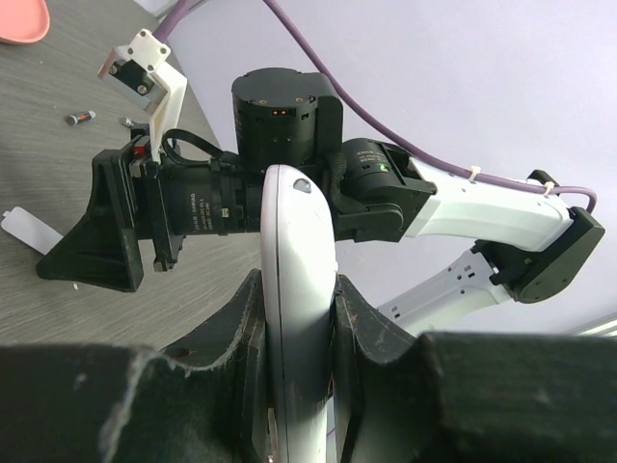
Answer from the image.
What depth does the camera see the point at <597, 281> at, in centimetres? 74.7 cm
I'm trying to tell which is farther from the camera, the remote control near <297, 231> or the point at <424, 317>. the point at <424, 317>
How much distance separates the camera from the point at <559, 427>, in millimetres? 30 mm
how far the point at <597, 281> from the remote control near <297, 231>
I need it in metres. 0.877 m
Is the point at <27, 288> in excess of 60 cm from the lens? no
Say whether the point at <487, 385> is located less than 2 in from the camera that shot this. yes
